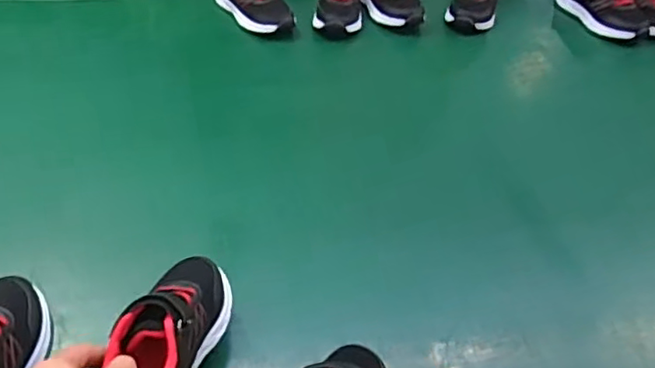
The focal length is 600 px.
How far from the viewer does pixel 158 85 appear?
78.3 cm

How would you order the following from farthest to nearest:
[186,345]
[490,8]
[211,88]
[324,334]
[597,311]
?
[490,8]
[211,88]
[597,311]
[324,334]
[186,345]

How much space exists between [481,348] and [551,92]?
1.528 ft

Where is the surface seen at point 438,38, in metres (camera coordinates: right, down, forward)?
(0.175, -0.233, 0.964)

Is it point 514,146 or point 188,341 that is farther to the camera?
point 514,146

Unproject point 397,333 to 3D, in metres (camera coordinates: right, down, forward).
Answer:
(0.064, 0.139, 0.570)

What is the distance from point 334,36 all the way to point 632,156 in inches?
17.40

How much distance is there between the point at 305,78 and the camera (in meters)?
0.869

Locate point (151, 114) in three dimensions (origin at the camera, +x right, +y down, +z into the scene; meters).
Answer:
(-0.225, -0.088, 0.746)

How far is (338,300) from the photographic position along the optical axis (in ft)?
1.926

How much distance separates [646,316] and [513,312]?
0.133 metres

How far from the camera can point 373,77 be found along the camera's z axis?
2.953 ft

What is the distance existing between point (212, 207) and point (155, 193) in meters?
0.070

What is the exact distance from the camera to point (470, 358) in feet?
1.832

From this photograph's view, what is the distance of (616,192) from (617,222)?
59mm

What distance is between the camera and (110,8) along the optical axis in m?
0.921

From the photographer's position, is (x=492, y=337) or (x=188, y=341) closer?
(x=188, y=341)

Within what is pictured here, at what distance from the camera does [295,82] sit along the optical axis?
857 mm

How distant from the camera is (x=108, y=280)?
0.568 metres

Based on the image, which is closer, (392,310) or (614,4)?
(392,310)

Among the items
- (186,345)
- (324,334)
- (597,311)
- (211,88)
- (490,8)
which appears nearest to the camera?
(186,345)

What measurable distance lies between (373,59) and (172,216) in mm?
436

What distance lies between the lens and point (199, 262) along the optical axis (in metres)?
0.524
